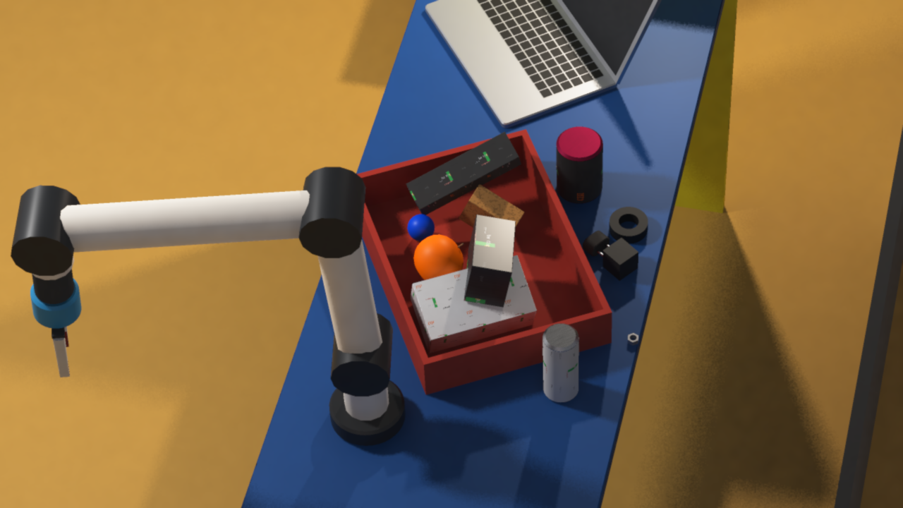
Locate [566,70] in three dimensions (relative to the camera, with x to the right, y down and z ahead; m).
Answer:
(0.192, -0.305, 4.580)

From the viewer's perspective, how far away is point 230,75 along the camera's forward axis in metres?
5.547

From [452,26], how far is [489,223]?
559 millimetres

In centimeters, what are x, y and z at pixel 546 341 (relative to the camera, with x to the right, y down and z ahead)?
(14.0, 13.0, 406.1)

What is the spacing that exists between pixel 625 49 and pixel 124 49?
1.439m

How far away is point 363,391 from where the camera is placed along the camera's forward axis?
402.2cm

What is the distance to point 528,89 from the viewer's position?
455.5 centimetres

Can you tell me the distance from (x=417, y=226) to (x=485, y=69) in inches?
15.90

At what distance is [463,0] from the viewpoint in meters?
4.695

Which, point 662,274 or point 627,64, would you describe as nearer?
point 627,64

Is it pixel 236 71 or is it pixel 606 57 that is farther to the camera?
pixel 236 71

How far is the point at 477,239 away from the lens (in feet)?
13.725

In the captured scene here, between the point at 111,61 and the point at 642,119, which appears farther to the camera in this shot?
the point at 111,61

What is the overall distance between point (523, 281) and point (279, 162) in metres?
1.282

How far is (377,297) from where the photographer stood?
4.297 metres

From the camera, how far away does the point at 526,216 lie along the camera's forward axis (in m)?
4.389

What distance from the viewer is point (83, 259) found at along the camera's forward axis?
5248 mm
